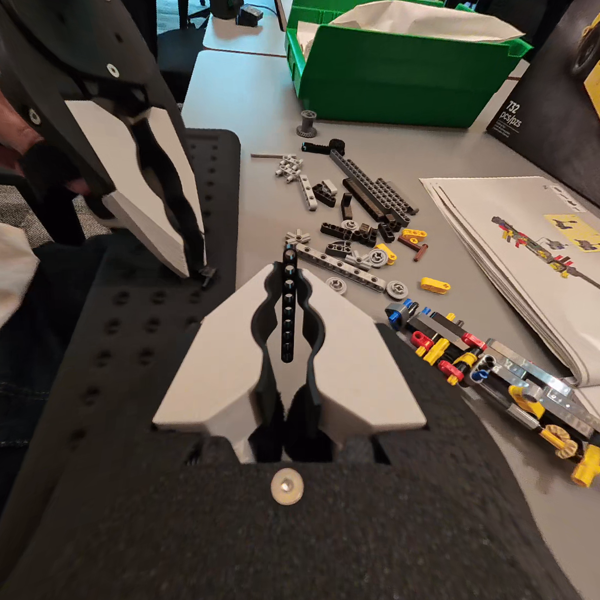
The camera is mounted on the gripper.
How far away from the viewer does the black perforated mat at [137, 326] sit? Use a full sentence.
The black perforated mat at [137, 326] is at a depth of 0.171 m.
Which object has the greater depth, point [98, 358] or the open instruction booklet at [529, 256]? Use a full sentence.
In this photo, of point [98, 358] and the open instruction booklet at [529, 256], the more distant one is the open instruction booklet at [529, 256].
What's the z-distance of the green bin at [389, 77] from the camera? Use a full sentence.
The camera is separated from the green bin at [389, 77] by 0.358 m.
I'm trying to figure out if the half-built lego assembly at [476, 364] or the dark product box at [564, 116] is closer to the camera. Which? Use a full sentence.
Of the half-built lego assembly at [476, 364] and the dark product box at [564, 116], the one in front from the camera's view is the half-built lego assembly.
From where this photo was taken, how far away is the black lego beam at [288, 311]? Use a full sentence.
Looking through the camera, the black lego beam at [288, 311] is about 0.147 m away.
